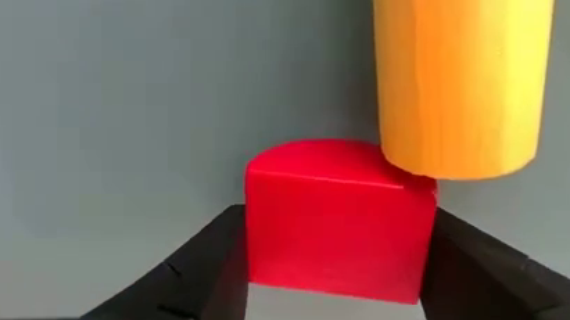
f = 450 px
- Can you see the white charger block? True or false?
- false
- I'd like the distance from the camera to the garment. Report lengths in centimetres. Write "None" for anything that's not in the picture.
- None
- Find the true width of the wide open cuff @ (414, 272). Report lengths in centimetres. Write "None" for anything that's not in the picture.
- None
